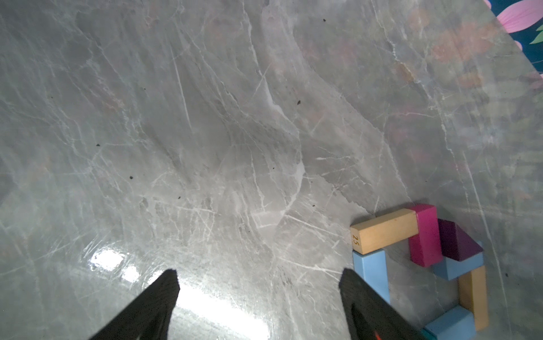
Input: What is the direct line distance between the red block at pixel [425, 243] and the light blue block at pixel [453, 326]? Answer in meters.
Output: 0.107 m
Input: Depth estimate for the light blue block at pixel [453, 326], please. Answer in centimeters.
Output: 22.6 cm
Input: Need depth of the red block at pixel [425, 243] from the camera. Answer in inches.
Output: 8.4 in
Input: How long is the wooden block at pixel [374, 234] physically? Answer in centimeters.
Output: 7.8 cm
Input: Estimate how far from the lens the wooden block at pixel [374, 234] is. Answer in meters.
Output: 0.198 m
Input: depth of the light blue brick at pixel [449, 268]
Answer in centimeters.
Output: 22.2 cm
